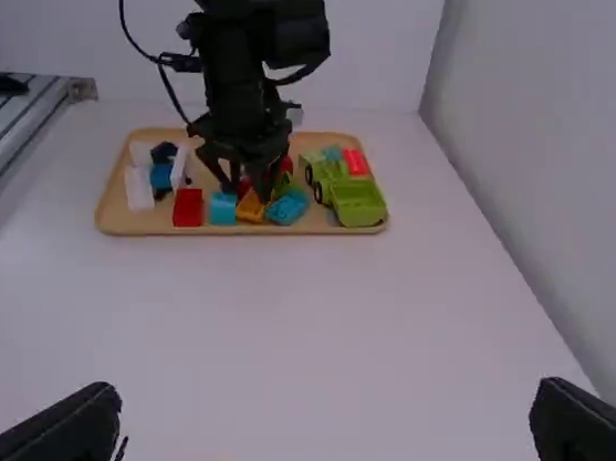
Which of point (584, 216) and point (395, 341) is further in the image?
point (584, 216)

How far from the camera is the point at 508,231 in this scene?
60.8 centimetres

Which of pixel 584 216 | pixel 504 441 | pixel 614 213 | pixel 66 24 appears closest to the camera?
pixel 504 441

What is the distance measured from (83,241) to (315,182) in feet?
1.00

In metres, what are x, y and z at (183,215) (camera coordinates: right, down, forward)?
(-0.153, -0.019, 0.541)

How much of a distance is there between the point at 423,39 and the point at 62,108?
0.66 m

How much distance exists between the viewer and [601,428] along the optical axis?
0.07m

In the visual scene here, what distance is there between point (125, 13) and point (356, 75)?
0.42 meters

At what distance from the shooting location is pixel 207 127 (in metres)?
0.47

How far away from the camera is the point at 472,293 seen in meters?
0.51

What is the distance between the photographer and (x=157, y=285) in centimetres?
47.6

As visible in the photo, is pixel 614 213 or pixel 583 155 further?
pixel 583 155

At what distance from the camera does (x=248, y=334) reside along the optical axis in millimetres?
435

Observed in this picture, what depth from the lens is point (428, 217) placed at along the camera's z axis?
24.33 inches

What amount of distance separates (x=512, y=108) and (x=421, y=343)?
0.38 m

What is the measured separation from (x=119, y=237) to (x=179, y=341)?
0.18 meters

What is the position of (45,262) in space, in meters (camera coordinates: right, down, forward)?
(-0.291, 0.036, 0.489)

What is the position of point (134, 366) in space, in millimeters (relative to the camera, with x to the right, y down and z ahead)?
(-158, 125, 396)

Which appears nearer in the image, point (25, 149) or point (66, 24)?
point (25, 149)

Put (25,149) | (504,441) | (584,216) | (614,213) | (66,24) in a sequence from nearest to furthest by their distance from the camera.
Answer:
(504,441), (614,213), (584,216), (25,149), (66,24)

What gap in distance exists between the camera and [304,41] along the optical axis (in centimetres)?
42.5

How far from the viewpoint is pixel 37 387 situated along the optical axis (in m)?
0.37

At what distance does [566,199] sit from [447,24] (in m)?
0.47
